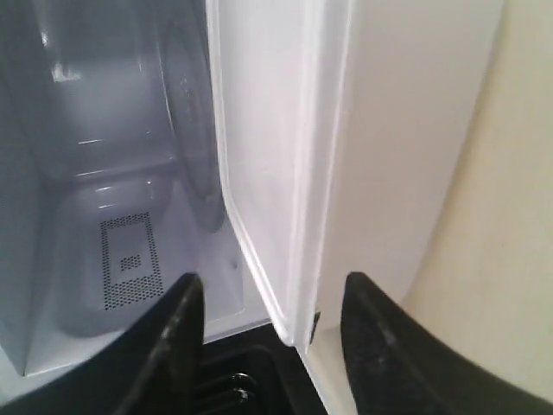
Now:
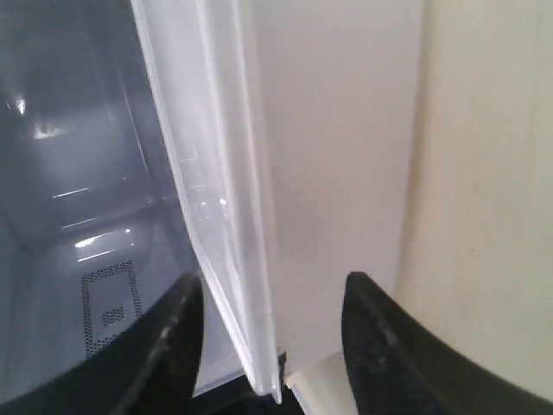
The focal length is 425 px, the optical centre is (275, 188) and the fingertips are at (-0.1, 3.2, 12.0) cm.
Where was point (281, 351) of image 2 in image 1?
[317, 310]
